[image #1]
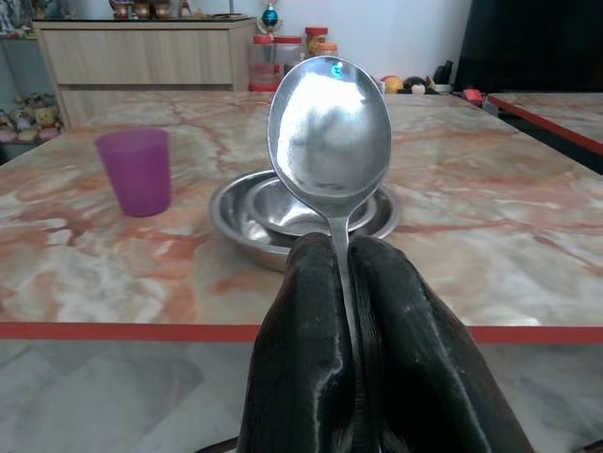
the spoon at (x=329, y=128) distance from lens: 5.2 inches
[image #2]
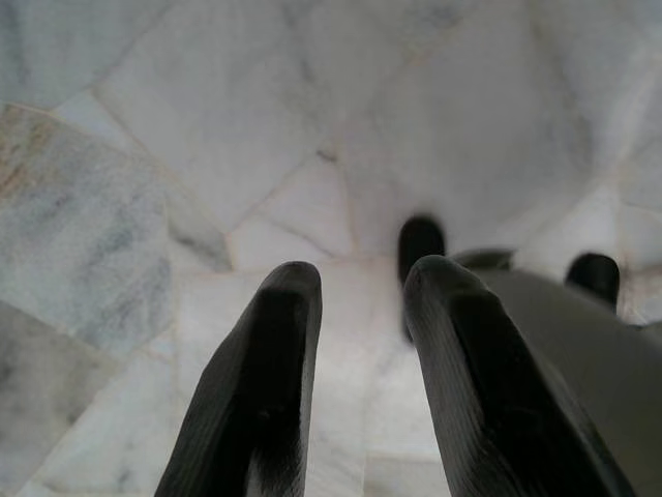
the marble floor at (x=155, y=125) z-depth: 26.0 inches
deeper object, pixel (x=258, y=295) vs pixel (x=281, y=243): pixel (x=281, y=243)
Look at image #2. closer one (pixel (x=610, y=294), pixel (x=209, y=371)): pixel (x=209, y=371)
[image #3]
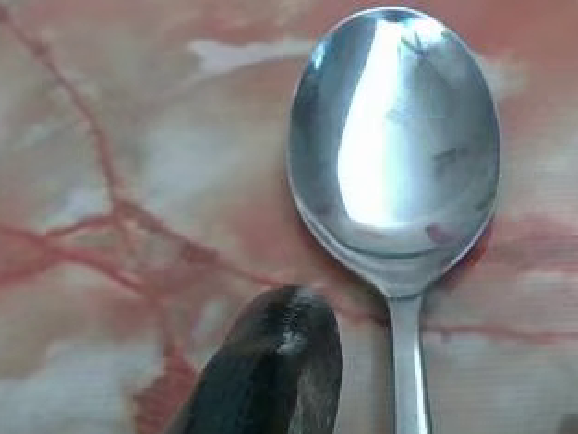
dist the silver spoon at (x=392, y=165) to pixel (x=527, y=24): 2.6 inches
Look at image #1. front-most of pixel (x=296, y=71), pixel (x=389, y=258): pixel (x=389, y=258)
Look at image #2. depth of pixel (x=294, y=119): 25.1 inches
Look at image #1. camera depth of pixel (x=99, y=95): 45.7 inches
